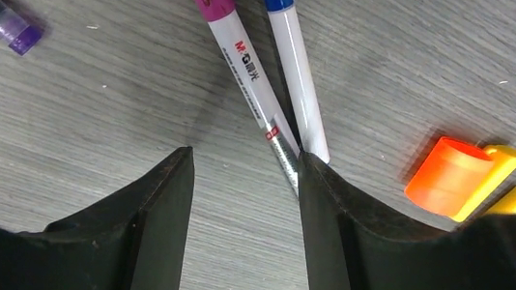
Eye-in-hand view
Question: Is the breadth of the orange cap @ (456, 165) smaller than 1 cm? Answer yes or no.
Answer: No

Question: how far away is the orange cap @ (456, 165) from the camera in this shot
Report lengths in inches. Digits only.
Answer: 6.2

